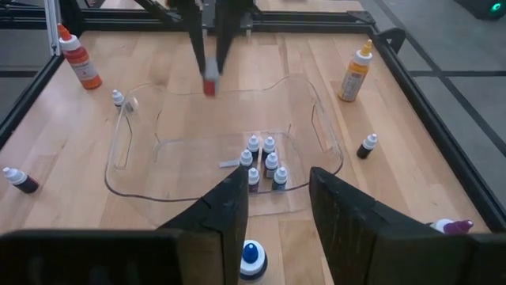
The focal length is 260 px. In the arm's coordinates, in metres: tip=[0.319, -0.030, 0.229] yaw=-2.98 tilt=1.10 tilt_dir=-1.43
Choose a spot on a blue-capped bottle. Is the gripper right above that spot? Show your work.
Blue-capped bottle: pixel (251, 257)
Going straight down, the gripper lands: below the image
Error right in the image ≈ -0.006 m
Error up in the image ≈ 0.018 m
Image right, in the arm's axes = (cos(yaw), sin(yaw)) = (cos(-2.98), sin(-2.98)) = (-0.987, -0.161)
Image up, in the arm's axes = (-sin(yaw), cos(yaw)) = (0.161, -0.987)
Move = error right × image right + error up × image up = -0.006 × (-0.987, -0.161) + 0.018 × (0.161, -0.987) = (0.009, -0.017) m
Target = tip + move = (0.319, -0.030) + (0.009, -0.017) = (0.328, -0.047) m
Distance to move = √(0.009² + (-0.017)²) = 0.019 m
Lined up (within 0.02 m)? 0.019 < 0.02, so yes
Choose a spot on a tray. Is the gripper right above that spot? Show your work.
Tray: pixel (332, 150)
Going straight down, the gripper lands: below the image
Error right in the image ≈ 0.127 m
Error up in the image ≈ 0.215 m
Image right, in the arm's axes = (cos(yaw), sin(yaw)) = (cos(-2.98), sin(-2.98)) = (-0.987, -0.161)
Image up, in the arm's axes = (-sin(yaw), cos(yaw)) = (0.161, -0.987)
Move = error right × image right + error up × image up = 0.127 × (-0.987, -0.161) + 0.215 × (0.161, -0.987) = (-0.091, -0.233) m
Target = tip + move = (0.319, -0.030) + (-0.091, -0.233) = (0.228, -0.263) m
Distance to move = √((-0.091)² + (-0.233)²) = 0.250 m
Lined up (within 0.02 m)? 0.250 ≥ 0.02, so no
